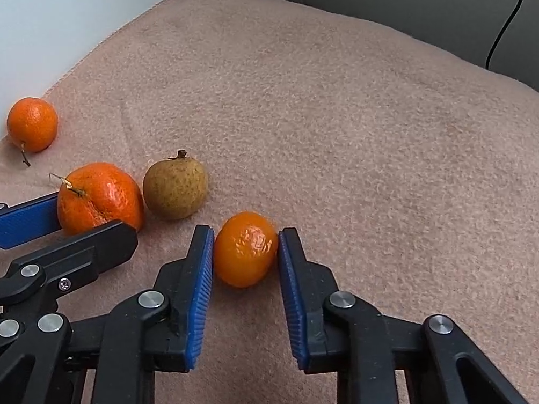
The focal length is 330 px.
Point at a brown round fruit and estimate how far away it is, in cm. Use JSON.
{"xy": [175, 188], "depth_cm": 13.2}
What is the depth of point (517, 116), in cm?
13.1
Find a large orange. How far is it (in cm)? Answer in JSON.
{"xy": [100, 196], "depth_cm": 12.8}
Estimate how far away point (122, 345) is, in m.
0.060
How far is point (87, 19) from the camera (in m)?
0.220
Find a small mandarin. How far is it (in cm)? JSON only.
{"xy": [245, 255], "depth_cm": 11.1}
